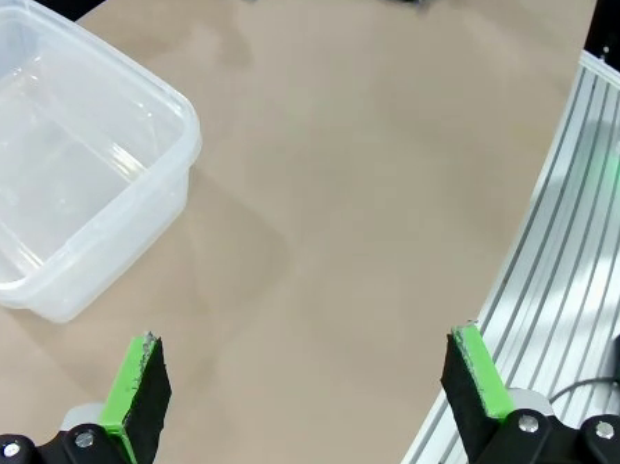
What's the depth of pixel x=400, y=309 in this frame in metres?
About 0.436 m
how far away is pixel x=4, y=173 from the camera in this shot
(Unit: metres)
About 0.448 m
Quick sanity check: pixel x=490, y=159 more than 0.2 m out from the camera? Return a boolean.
True
